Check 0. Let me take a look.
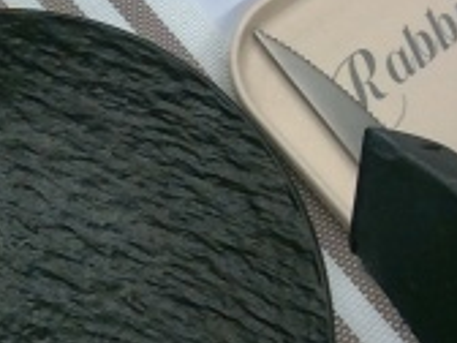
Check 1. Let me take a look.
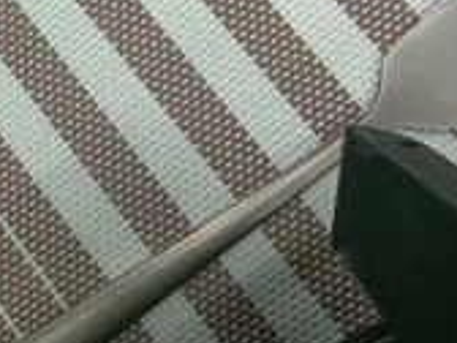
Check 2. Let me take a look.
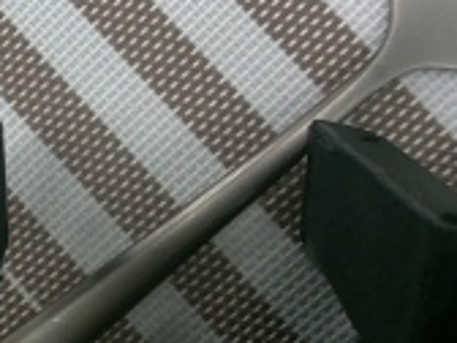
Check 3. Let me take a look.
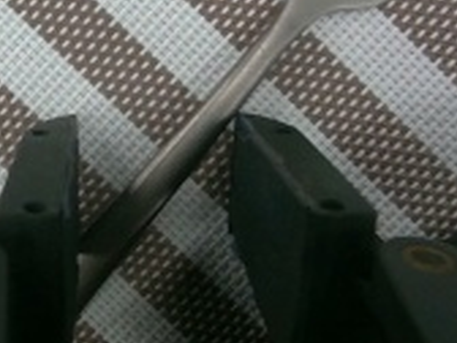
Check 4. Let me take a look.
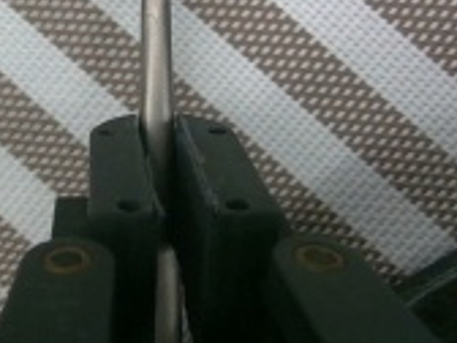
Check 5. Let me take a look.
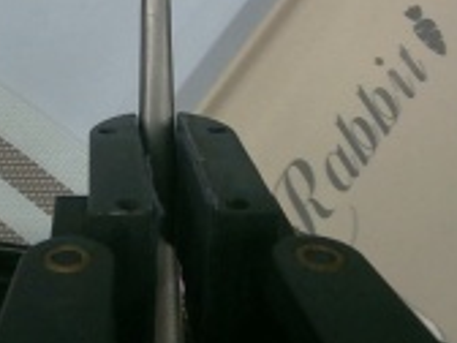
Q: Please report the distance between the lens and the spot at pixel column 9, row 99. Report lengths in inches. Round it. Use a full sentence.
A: Seen from the camera, the spot at pixel column 9, row 99 lies at a depth of 8 in.
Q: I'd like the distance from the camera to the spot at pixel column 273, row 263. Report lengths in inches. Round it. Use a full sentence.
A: The spot at pixel column 273, row 263 appears at a camera distance of 3 in.
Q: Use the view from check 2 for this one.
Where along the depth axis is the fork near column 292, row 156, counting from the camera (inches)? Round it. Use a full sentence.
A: Along the camera's viewing axis, the fork near column 292, row 156 is 4 in out.
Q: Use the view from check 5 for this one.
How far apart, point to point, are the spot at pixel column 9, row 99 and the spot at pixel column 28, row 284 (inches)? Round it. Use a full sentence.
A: The distance from the spot at pixel column 9, row 99 to the spot at pixel column 28, row 284 is 6 in.
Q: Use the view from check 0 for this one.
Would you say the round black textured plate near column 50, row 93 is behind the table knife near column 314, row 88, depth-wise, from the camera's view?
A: No
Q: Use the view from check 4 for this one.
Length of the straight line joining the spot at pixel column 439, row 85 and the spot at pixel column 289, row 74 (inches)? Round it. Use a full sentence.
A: The estimated distance from the spot at pixel column 289, row 74 to the spot at pixel column 439, row 85 is 1 in.
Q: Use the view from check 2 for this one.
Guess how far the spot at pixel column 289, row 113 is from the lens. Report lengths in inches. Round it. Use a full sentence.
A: The picture puts the spot at pixel column 289, row 113 at a depth of 4 in.
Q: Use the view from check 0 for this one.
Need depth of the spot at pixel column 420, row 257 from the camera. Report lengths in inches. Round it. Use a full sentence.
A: Looking through the camera, the spot at pixel column 420, row 257 is about 3 in away.
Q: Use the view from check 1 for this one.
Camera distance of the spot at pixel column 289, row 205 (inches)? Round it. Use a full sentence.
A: The estimated depth of the spot at pixel column 289, row 205 from the camera is 5 in.
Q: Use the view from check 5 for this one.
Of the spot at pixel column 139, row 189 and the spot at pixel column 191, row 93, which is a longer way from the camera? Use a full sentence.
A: Ranking the spot at pixel column 139, row 189 and the spot at pixel column 191, row 93 by depth, the farther comes out as the spot at pixel column 191, row 93.
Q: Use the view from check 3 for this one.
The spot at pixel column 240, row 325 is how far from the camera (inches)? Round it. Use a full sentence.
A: Relative to the camera, the spot at pixel column 240, row 325 sits at a depth of 5 in.
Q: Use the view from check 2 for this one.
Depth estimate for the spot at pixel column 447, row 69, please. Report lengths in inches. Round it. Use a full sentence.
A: From where the picture was taken, the spot at pixel column 447, row 69 is about 4 in away.
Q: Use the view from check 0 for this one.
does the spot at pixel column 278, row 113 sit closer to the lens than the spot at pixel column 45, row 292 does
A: No
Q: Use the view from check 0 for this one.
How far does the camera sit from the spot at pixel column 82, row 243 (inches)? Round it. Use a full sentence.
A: The scene depth at the spot at pixel column 82, row 243 is 8 in.
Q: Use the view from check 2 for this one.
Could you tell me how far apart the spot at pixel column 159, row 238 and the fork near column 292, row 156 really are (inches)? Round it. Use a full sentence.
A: Measured point to point, the spot at pixel column 159, row 238 and the fork near column 292, row 156 are 1 in apart.
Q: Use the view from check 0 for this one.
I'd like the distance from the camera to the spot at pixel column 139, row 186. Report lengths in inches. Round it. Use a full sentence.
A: The z-distance from the camera to the spot at pixel column 139, row 186 is 8 in.
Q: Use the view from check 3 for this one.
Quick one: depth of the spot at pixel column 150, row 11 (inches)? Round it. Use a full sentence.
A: Relative to the camera, the spot at pixel column 150, row 11 sits at a depth of 4 in.
